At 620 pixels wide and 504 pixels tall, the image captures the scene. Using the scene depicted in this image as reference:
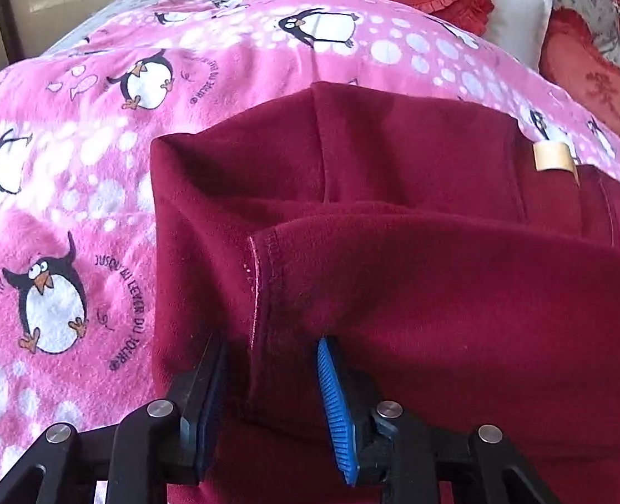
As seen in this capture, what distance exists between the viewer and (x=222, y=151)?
0.423ft

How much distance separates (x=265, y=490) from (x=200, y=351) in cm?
5.2

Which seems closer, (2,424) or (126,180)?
(2,424)

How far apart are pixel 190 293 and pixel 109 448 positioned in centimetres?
6.1

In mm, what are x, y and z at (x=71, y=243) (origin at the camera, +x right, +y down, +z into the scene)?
(-110, -5, 131)

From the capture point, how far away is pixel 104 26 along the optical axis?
0.277m

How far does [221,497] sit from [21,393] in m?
0.090

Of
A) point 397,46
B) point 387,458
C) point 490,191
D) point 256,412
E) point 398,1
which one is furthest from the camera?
point 398,1

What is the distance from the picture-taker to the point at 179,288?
0.112 m

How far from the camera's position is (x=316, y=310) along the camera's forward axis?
0.347ft

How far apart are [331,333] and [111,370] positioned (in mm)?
85

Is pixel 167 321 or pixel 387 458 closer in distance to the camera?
pixel 387 458

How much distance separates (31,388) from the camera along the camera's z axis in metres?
0.094

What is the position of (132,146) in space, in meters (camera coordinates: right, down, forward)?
(-0.088, -0.054, 0.150)

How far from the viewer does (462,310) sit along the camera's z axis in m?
0.118

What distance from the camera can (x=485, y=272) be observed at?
0.394 feet

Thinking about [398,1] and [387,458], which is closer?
[387,458]

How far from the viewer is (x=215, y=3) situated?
0.390 metres

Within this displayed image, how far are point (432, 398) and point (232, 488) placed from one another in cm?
7.5

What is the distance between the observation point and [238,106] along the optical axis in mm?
158

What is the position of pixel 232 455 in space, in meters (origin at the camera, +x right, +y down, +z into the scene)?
(-0.023, 0.064, 0.092)

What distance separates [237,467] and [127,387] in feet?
0.177

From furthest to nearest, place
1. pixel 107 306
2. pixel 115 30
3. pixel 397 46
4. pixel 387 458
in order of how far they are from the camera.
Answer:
pixel 115 30
pixel 397 46
pixel 107 306
pixel 387 458
